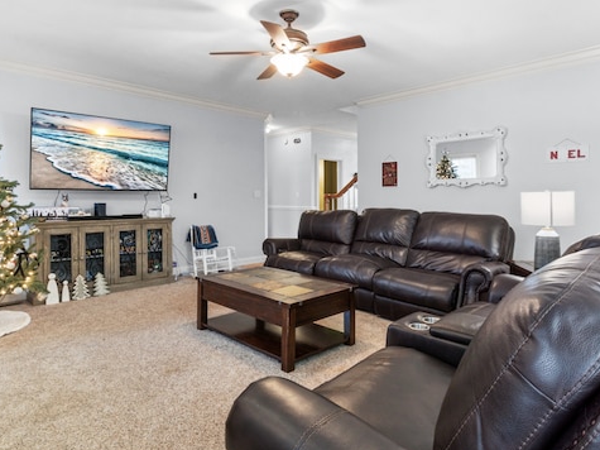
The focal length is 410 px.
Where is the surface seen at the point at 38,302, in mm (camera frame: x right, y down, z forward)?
(-2672, 789, 4176)

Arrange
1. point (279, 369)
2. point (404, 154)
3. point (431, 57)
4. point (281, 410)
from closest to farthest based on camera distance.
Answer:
point (281, 410), point (279, 369), point (431, 57), point (404, 154)

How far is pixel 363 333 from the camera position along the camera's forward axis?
3.31 m

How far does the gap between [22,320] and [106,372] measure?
5.29 ft

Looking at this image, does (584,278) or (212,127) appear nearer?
(584,278)

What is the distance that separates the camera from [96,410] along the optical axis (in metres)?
2.16

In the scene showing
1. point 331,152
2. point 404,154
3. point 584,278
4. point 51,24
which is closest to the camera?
point 584,278

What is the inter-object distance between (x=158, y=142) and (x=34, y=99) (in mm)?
1392

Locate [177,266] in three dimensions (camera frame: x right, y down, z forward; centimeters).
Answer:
(-170, 57, 567)

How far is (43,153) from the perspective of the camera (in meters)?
4.39

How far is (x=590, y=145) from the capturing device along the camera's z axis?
4034 mm

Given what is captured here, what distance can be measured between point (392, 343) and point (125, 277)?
12.5ft

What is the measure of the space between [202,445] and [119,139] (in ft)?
13.3

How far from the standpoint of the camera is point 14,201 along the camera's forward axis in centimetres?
390

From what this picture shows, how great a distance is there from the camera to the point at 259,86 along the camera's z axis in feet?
16.8

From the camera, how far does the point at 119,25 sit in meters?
3.32

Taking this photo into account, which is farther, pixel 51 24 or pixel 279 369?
pixel 51 24

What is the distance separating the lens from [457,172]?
494cm

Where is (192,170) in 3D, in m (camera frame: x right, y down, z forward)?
(-1.54, -0.79, 5.80)

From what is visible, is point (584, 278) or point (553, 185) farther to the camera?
point (553, 185)

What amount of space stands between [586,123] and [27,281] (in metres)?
5.51

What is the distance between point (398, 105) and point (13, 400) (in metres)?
5.05

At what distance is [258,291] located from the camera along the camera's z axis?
2.89 meters
